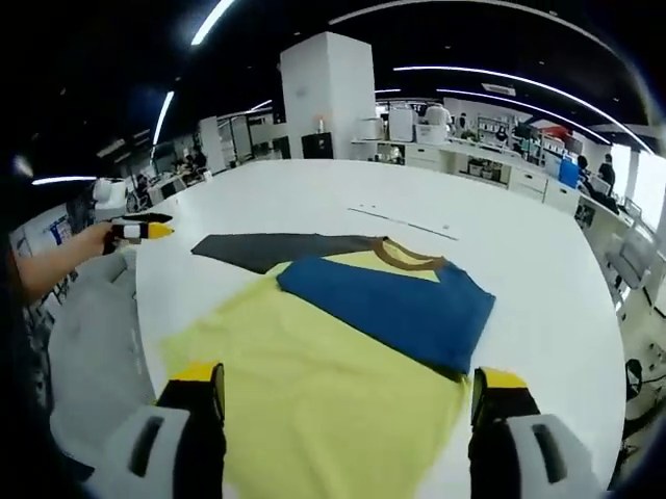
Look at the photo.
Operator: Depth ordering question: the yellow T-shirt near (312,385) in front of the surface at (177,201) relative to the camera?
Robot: yes
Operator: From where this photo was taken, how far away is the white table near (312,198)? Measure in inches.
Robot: 26.5in.
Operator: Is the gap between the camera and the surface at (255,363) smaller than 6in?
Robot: no
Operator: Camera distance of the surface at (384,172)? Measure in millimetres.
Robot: Its depth is about 905mm.
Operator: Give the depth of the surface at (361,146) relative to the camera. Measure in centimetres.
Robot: Somewhere near 270.7cm.
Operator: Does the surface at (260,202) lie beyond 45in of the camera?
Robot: no
